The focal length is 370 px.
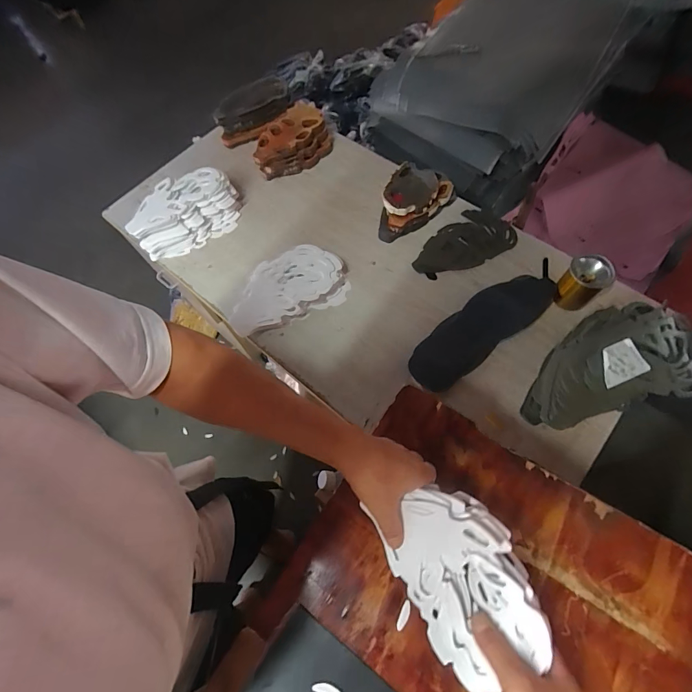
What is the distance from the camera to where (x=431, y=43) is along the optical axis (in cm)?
128.4

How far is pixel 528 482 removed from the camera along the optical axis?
47.6 centimetres

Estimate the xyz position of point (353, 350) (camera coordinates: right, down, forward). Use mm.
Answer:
(15, 8, 728)

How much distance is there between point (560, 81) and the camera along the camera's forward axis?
1.13 meters

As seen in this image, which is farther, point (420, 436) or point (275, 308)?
point (275, 308)

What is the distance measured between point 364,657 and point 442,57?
5.270ft

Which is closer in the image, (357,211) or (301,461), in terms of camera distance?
(357,211)

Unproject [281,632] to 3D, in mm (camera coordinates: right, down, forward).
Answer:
(-76, 337, 433)

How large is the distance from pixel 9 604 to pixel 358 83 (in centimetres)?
208.7

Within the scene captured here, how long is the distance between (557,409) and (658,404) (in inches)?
34.37

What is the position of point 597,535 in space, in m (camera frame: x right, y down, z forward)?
(0.309, 0.233, 0.452)

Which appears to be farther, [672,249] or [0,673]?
[672,249]

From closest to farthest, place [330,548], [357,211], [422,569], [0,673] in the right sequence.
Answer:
[0,673] → [422,569] → [330,548] → [357,211]

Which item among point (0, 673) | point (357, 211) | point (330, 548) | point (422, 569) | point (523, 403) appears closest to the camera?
point (0, 673)

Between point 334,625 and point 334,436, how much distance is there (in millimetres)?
243

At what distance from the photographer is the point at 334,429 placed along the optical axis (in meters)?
0.38

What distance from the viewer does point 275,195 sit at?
922 millimetres

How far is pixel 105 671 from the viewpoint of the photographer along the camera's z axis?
0.25 meters

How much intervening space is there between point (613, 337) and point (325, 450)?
0.45 metres

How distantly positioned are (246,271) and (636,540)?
0.79 meters

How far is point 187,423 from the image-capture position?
57.49 inches

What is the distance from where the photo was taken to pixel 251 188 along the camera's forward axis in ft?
3.09

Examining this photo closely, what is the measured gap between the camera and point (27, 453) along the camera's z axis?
0.23 meters
